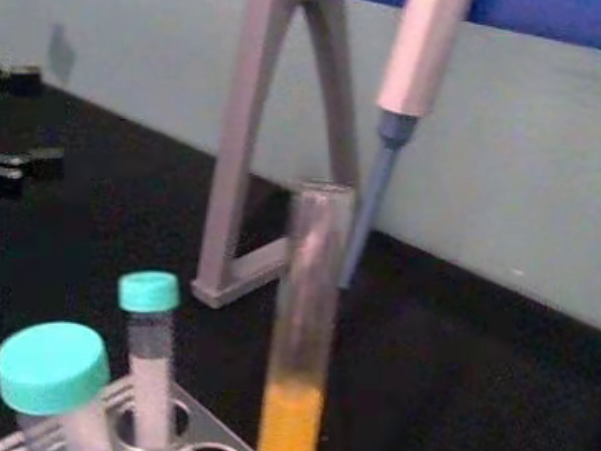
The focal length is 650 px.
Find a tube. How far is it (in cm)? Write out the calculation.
Pixel: (291, 433)
Endpoints: (261, 403), (321, 412)
Span in pixels = √((321 - 261)² + (412 - 403)²) = 61 px
True span ≈ 2.0 cm
Distance from the camera = focal length × true span / span in pixels = 650 × 2.0 / 61 = 21.3 cm
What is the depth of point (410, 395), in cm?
38.0
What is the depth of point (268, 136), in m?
0.601
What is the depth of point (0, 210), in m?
0.544
